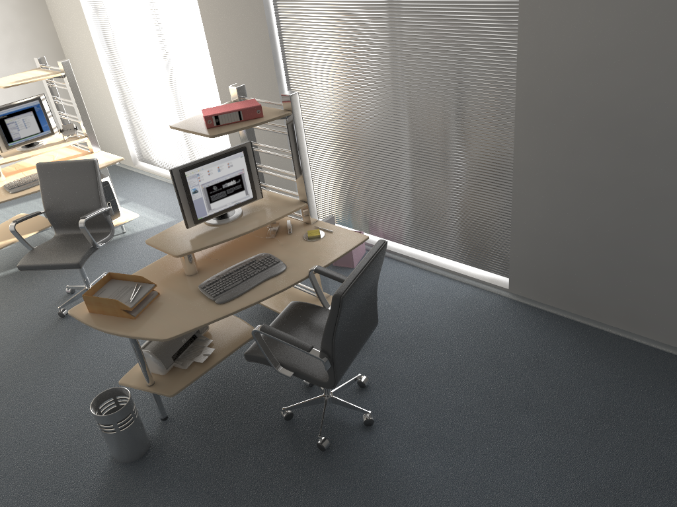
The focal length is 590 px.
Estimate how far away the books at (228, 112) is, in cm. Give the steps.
Endpoints: (203, 119), (261, 106)
Real span ~ 33.8 cm
Span in the image = sqrt((261 - 203)**2 + (119 - 106)**2) = 59 px
Depth = focal length * real span / span in the image = 590 * 33.8 / 59 = 338.0 cm
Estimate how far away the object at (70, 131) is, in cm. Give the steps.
Endpoints: (61, 132), (77, 128)
Real span ~ 15.1 cm
Span in the image = sqrt((77 - 61)**2 + (132 - 128)**2) = 16 px
Depth = focal length * real span / span in the image = 590 * 15.1 / 16 = 556.8 cm
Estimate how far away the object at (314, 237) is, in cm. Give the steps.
Endpoints: (303, 237), (324, 233)
Real span ~ 13.5 cm
Span in the image = sqrt((324 - 303)**2 + (237 - 233)**2) = 21 px
Depth = focal length * real span / span in the image = 590 * 13.5 / 21 = 379.3 cm
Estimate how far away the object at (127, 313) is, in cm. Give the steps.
Endpoints: (88, 310), (159, 294)
Real span ~ 39.8 cm
Span in the image = sqrt((159 - 88)**2 + (310 - 294)**2) = 73 px
Depth = focal length * real span / span in the image = 590 * 39.8 / 73 = 321.7 cm
